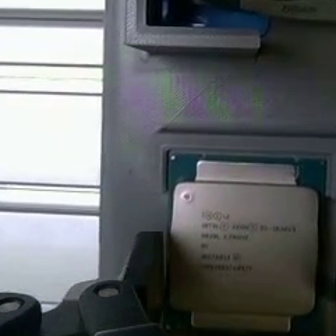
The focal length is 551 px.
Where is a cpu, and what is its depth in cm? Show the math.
Location: (244, 240)
Edge pixels: (240, 317), (246, 184)
Apparent size = √((246 − 240)² + (317 − 184)²) = 133 px
True size ≈ 3.8 cm
Distance from the camera = focal length × true size ÷ apparent size = 551 × 3.8 ÷ 133 = 15.7 cm
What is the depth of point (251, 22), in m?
0.154
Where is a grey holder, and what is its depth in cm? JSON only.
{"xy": [335, 148], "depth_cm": 15.5}
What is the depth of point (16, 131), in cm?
17.9
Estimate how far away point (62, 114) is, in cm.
17.7
